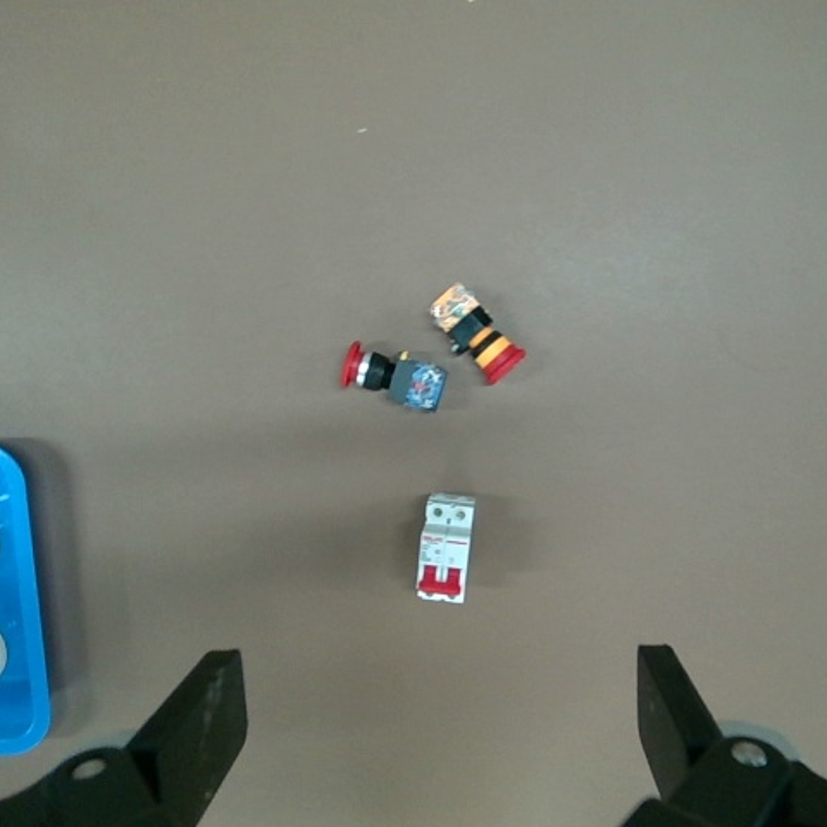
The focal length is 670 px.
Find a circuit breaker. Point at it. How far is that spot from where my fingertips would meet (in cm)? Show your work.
Where the fingertips would meet: at (440, 658), depth ≈ 16.4 cm
Circuit breaker: at (447, 547), depth ≈ 48.6 cm
Forward = object depth − fingertip depth = 48.6 − 16.4 = 32.2 cm
Right of the fingertips ≈ -1.6 cm
Down from the fingertips ≈ 3.6 cm
Total distance = √(forward² + right² + down²) = √(32.2² + (-1.6)² + 3.6²) = 32.4 cm
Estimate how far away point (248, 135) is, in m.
0.52
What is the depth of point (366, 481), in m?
0.55
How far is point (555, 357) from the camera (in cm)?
53.1
